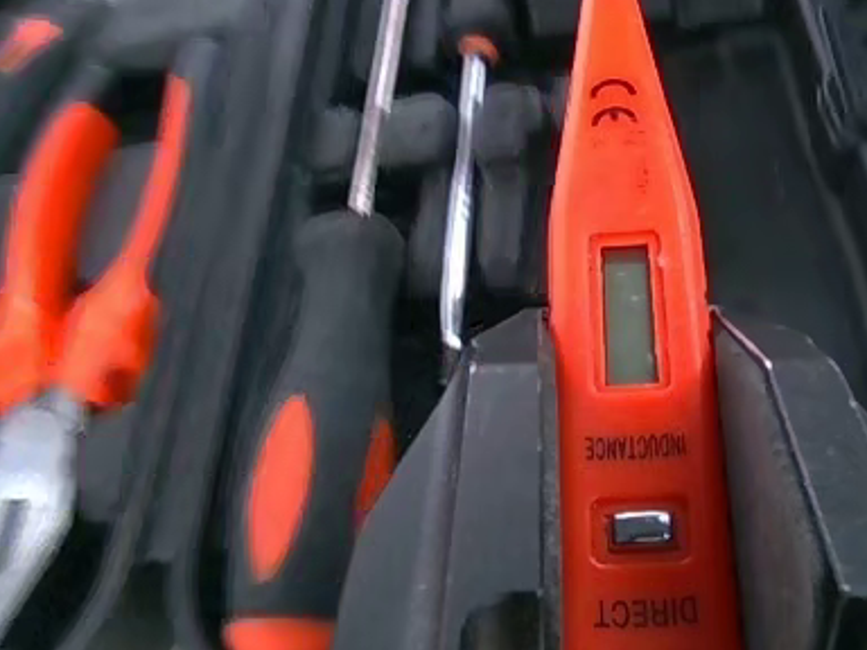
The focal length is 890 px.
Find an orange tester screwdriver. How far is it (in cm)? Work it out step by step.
Location: (631, 319)
Endpoints: (554, 340), (708, 335)
Size in pixels = sqrt((708 - 554)^2 + (340 - 335)^2) = 154 px
Actual size ≈ 1.5 cm
Depth = focal length * actual size / size in pixels = 890 * 1.5 / 154 = 8.7 cm
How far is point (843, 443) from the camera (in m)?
0.070
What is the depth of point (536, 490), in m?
0.067
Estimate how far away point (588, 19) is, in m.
0.112
